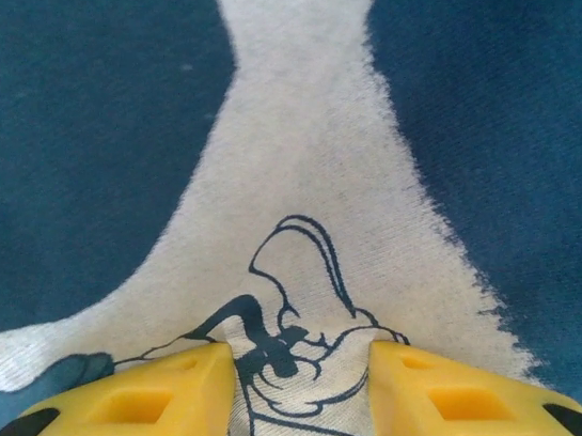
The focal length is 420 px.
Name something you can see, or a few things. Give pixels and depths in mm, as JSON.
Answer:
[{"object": "cloth", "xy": [87, 108], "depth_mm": 78}]

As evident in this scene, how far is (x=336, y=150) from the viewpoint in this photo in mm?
82

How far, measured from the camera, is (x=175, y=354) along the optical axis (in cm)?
8.5

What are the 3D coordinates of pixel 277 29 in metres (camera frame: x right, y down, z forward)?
(-0.003, -0.036, 0.079)

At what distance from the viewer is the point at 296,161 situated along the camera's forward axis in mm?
82

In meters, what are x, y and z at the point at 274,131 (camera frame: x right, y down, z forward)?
(-0.003, -0.017, 0.081)

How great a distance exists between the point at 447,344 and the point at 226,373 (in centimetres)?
4.5

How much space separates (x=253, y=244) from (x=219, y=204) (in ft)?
0.034

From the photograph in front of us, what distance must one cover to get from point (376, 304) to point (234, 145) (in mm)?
43

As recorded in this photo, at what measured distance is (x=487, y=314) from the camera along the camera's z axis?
8.5cm

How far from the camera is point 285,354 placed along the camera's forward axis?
3.46 inches

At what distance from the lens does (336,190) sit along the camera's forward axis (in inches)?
3.27

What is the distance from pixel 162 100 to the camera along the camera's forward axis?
0.080 meters

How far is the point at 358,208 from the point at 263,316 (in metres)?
0.029

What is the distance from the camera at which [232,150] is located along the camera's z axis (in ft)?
0.268
